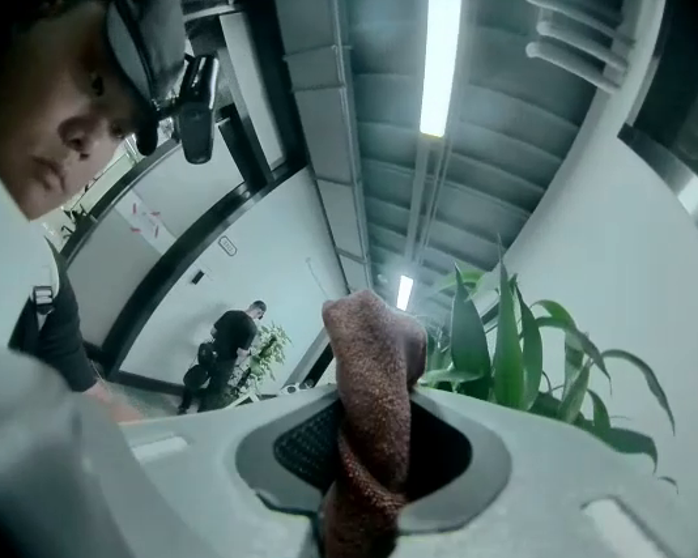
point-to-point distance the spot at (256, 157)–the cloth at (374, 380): 240 cm
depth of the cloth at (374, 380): 8 cm
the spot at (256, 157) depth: 182 cm
